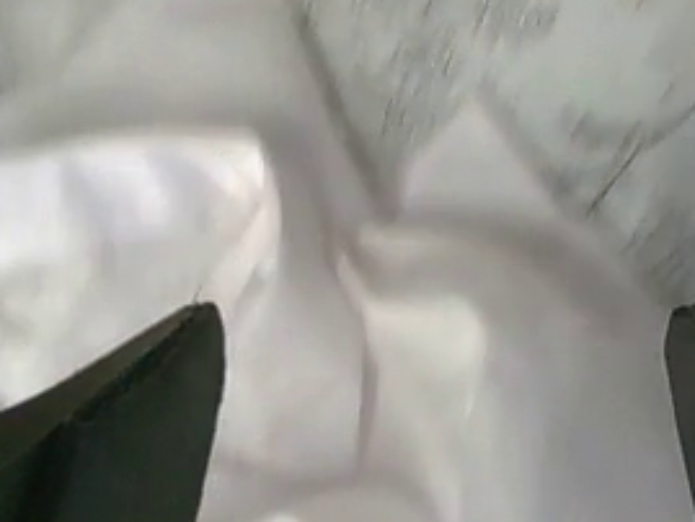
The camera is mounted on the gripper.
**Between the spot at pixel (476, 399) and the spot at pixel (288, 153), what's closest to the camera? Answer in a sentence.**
Looking at the spot at pixel (476, 399) and the spot at pixel (288, 153), the camera sits closer to the spot at pixel (476, 399).

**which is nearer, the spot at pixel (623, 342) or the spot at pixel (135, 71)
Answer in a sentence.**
In the comparison between the spot at pixel (623, 342) and the spot at pixel (135, 71), the closer to the camera is the spot at pixel (623, 342).

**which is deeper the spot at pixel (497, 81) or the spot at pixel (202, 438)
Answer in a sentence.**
Comparing the spot at pixel (497, 81) with the spot at pixel (202, 438), the object at greater depth is the spot at pixel (497, 81).

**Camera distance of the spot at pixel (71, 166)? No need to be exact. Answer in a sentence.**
The image puts the spot at pixel (71, 166) at a depth of 32 cm.

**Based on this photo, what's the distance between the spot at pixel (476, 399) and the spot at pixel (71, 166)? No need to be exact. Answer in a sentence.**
Between the spot at pixel (476, 399) and the spot at pixel (71, 166), the distance is 15 cm.

